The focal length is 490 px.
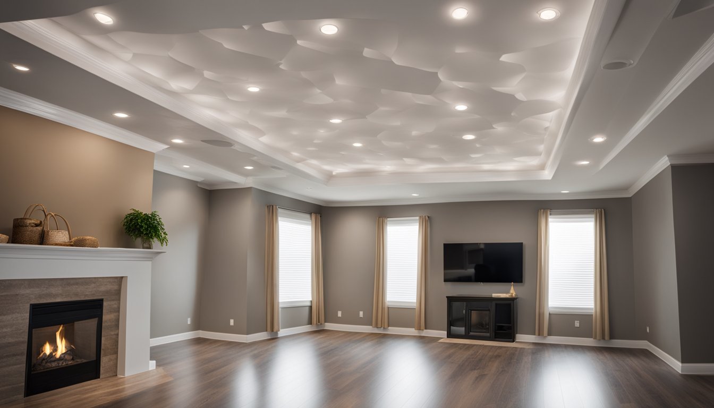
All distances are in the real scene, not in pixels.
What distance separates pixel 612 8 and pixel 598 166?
4462mm

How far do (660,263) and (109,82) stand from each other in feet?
23.0

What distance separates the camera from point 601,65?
10.7ft

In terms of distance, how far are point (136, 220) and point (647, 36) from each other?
4.98m

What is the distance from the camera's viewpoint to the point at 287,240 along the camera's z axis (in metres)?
9.27

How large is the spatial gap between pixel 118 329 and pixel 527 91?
4.89 meters

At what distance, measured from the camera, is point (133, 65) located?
399 cm

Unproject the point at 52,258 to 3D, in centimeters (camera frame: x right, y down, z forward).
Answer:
(-284, 51, 457)

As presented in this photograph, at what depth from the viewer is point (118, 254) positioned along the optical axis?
17.2ft

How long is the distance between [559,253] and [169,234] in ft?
21.8

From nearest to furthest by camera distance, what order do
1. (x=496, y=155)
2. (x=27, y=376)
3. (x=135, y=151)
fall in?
1. (x=27, y=376)
2. (x=135, y=151)
3. (x=496, y=155)

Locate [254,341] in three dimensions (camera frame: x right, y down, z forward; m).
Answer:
(-1.70, 2.28, 8.06)

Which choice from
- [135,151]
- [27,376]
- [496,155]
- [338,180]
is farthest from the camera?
[338,180]

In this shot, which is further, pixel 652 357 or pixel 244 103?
pixel 652 357

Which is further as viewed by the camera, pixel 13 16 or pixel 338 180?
pixel 338 180

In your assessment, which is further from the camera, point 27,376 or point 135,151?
point 135,151

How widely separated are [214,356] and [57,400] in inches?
95.2

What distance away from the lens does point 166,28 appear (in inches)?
128

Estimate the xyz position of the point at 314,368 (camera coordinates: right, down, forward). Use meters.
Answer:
(-0.53, 2.05, 6.09)

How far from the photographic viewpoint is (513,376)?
5.76 m

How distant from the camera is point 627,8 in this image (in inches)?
101

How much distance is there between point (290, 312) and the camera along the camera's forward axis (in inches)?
360

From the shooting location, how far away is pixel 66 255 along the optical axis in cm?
466
